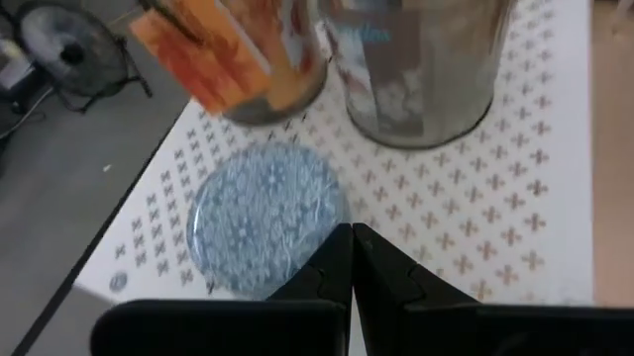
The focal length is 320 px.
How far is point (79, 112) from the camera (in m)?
2.051
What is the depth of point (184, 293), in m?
0.154
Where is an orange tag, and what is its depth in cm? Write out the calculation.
Position in the image: (221, 68)
Edges: (176, 78), (235, 23)
Apparent span = √((235 - 176)² + (78 - 23)²) = 81 px
Physical span ≈ 3.6 cm
Distance = focal length · physical span / apparent span = 320 · 3.6 / 81 = 14.2 cm
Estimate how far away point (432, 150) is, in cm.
15.9
